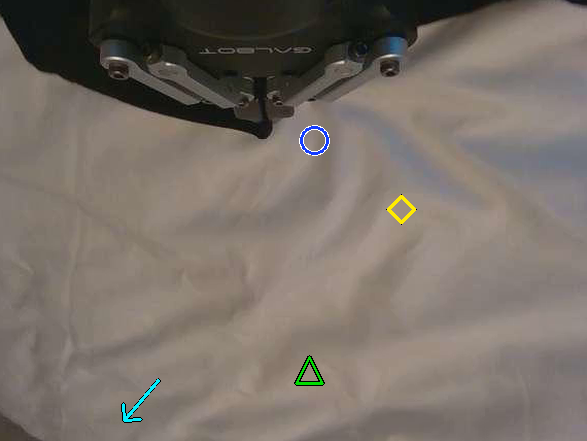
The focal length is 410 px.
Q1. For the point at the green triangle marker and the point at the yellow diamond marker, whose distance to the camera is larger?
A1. the point at the green triangle marker

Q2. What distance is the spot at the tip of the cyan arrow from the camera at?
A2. 63.3 cm.

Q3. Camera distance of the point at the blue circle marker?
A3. Maybe 21.7 cm.

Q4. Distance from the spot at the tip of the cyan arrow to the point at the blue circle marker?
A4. Just about 60.9 cm.

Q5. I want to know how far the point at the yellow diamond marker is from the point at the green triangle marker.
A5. About 19.6 cm, straight-line.

